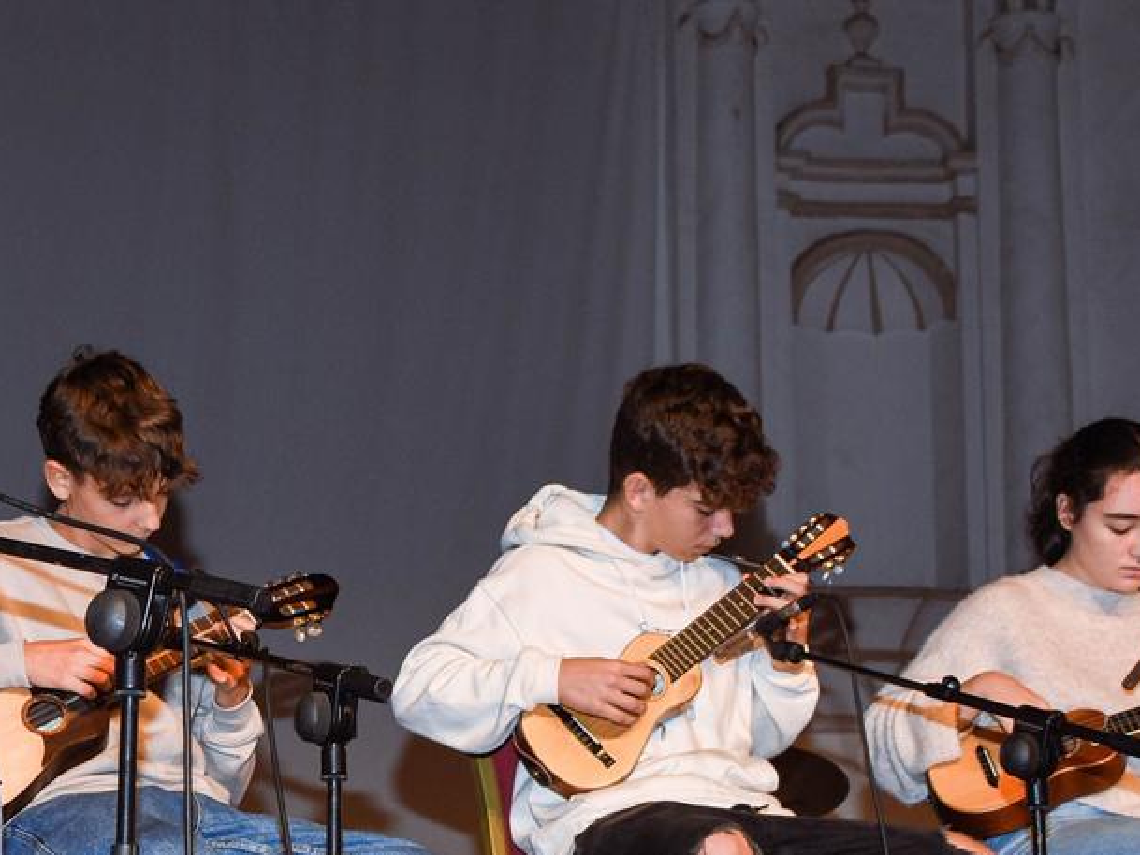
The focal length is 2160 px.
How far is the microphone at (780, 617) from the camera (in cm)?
331.4
